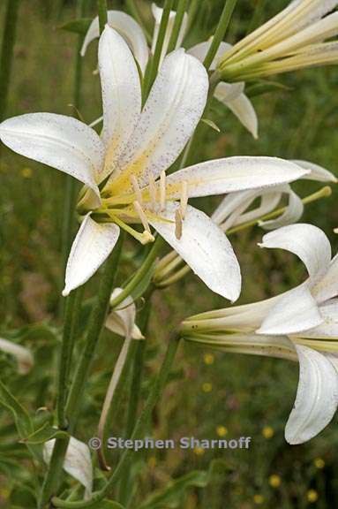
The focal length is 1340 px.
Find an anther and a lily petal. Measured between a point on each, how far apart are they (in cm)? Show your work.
Anther: pixel (162, 191), depth ≈ 64.0 cm
Lily petal: pixel (232, 176), depth ≈ 64.4 cm
Gap across the image ≈ 3.4 cm
Depth gap = 64.4 − 64.0 = 0.4 cm
Total distance = √(gap across the image² + depth gap²) = √(3.4² + 0.4²) = 3.4 cm
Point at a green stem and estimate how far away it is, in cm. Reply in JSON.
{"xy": [81, 373], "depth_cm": 71.1}
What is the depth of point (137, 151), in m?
0.666
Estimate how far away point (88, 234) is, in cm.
62.1
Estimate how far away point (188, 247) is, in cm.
62.9
